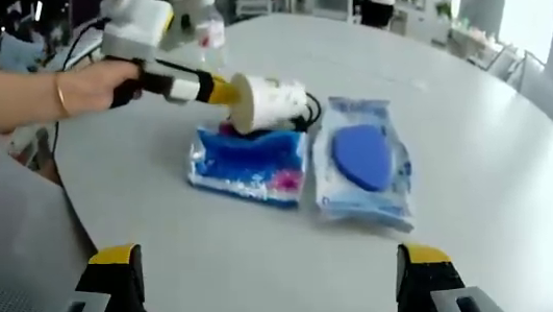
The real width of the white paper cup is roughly 57 mm.
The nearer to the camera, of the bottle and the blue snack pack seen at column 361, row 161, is the blue snack pack.
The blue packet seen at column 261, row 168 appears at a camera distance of 246 mm.
